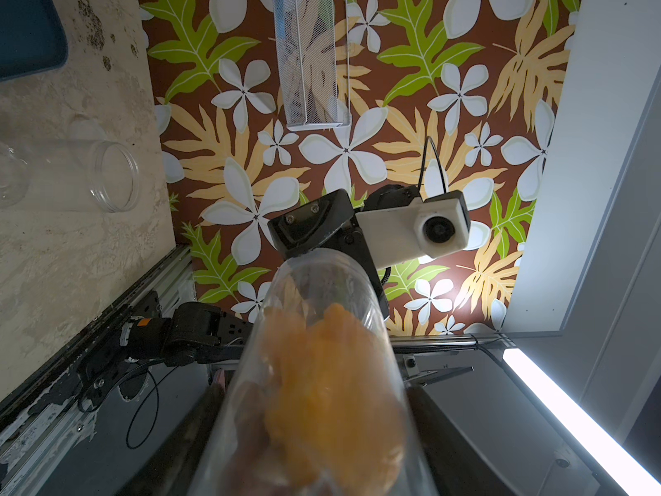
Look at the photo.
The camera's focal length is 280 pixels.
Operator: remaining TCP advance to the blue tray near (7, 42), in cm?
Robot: 26.8 centimeters forward.
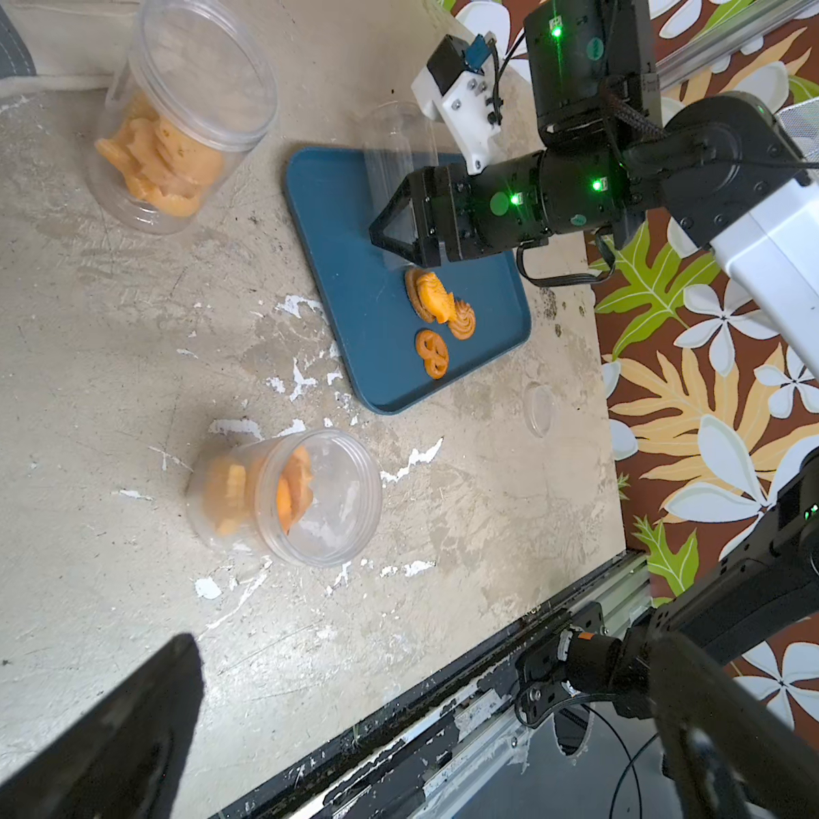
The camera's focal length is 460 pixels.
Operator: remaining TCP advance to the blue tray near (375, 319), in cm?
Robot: 34.5 centimeters forward.
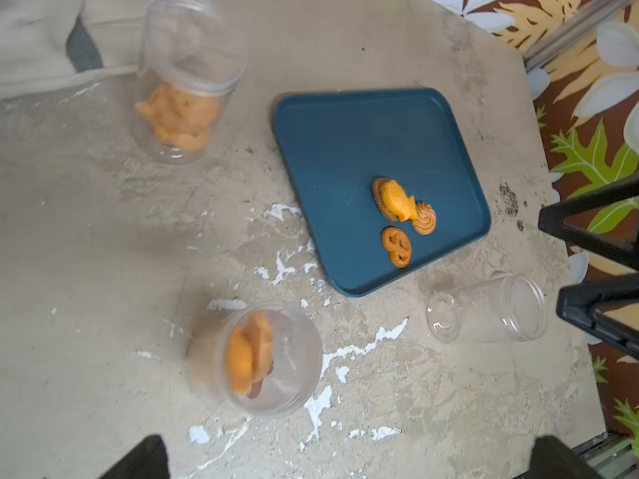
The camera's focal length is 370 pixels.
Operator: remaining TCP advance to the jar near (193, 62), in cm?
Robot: 20.5 centimeters forward.
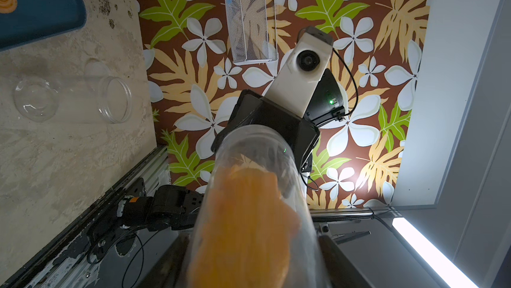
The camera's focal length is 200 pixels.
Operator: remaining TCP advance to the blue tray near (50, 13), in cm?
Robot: 28.9 centimeters forward.
